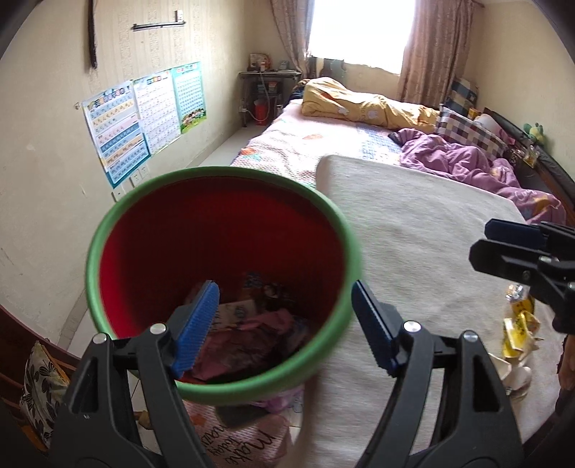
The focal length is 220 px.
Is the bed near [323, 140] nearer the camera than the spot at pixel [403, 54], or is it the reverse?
The bed near [323, 140] is nearer.
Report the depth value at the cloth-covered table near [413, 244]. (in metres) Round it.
I'd estimate 0.24 metres.
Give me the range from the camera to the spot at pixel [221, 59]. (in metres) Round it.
1.65 metres or so.
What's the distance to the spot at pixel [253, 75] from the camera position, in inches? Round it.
It's about 86 inches away.
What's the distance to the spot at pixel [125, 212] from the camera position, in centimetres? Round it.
Close to 18 centimetres.
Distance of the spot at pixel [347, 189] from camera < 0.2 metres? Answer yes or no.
no
